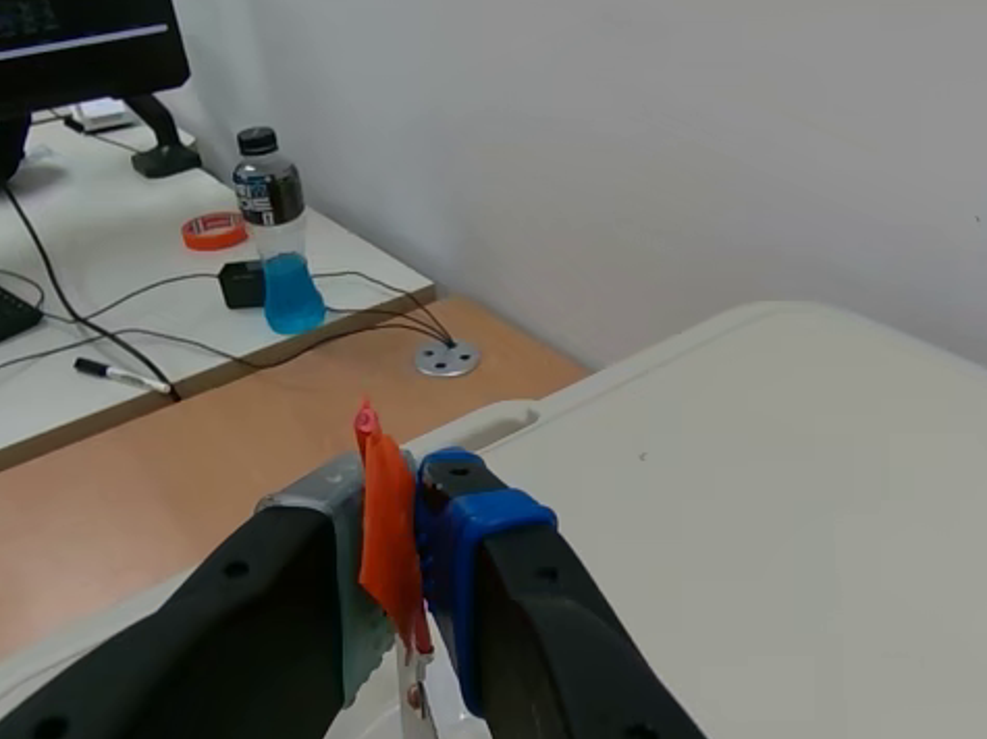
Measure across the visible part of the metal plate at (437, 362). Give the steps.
Physical size ≈ 6.8 cm
Edge pixels: (416, 359), (478, 359)
Apparent size = 478 - 416 = 62 px
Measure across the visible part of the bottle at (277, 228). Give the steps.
Physical size ≈ 22.0 cm
Edge pixels: (255, 129), (300, 330)
Apparent size = √((300 - 255)² + (330 - 129)²) = 206 px
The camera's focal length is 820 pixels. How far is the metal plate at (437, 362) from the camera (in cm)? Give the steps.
Distance from the camera = focal length × physical size / apparent size = 820 × 6.8 / 62 = 89.9 cm
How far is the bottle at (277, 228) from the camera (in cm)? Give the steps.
Distance from the camera = focal length × physical size / apparent size = 820 × 22.0 / 206 = 87.6 cm
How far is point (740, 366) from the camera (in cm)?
47.5
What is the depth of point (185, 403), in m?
0.850
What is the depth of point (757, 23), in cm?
54.7
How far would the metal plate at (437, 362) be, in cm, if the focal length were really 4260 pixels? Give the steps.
Distance from the camera = focal length × physical size / apparent size = 4260 × 6.8 / 62 = 467.2 cm
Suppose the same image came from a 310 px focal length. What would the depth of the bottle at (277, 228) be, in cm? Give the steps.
Distance from the camera = focal length × physical size / apparent size = 310 × 22.0 / 206 = 33.1 cm
